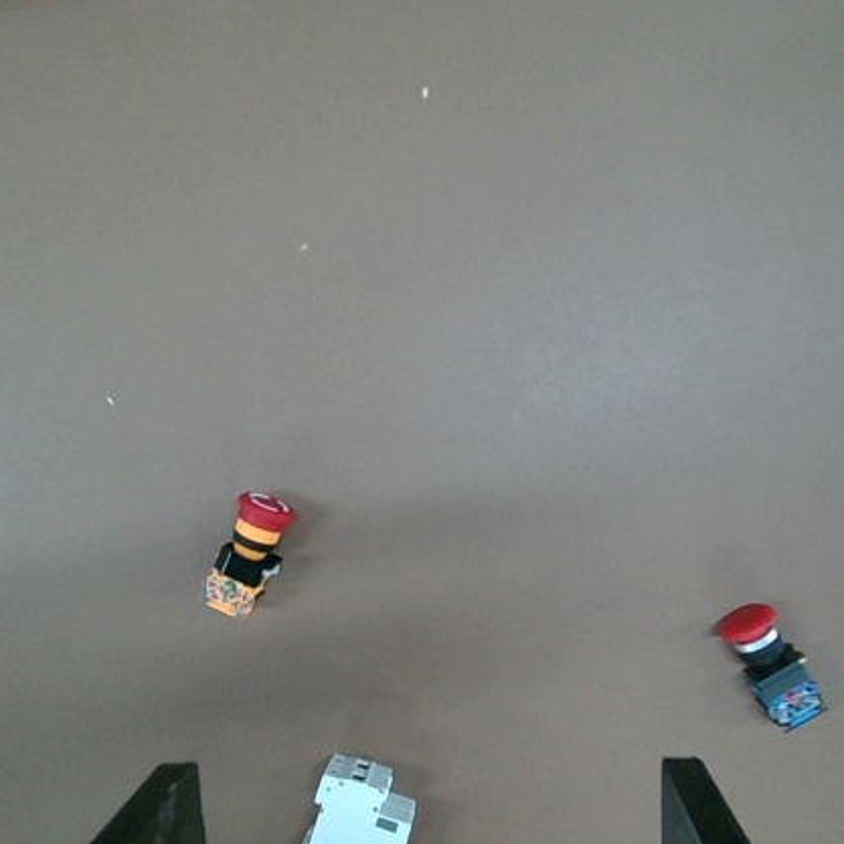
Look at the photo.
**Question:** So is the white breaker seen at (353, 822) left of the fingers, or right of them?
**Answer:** left

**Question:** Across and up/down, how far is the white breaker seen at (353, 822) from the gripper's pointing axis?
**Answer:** left by 7.0 cm / down by 19.7 cm

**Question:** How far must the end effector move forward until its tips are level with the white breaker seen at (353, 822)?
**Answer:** about 32.6 cm

